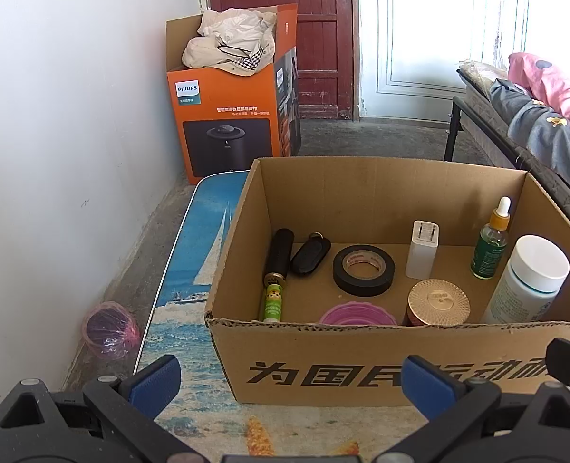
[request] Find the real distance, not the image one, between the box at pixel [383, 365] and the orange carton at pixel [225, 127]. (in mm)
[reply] Around 1285 mm, point to point.
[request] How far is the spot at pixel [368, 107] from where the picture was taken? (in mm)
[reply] It's 2034 mm away.
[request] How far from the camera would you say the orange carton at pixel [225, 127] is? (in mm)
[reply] Looks like 1357 mm.
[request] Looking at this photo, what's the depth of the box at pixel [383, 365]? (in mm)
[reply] 213 mm or so.
